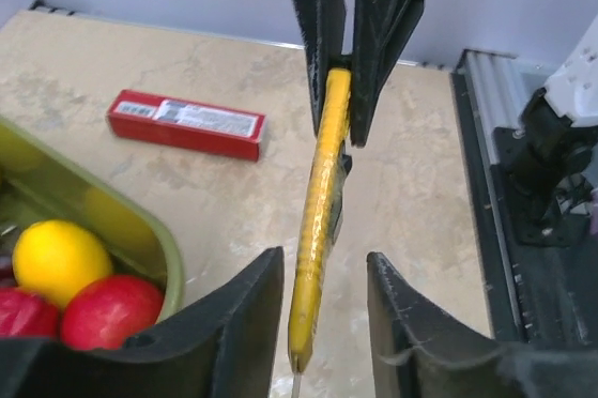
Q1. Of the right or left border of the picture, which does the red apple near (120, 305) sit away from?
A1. right

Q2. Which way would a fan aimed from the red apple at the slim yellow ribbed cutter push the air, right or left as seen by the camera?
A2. right

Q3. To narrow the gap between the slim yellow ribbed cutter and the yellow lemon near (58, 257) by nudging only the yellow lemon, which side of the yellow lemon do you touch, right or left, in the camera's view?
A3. left

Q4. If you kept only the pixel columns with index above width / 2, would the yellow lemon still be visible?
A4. no

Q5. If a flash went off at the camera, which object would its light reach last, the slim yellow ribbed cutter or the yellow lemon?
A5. the yellow lemon

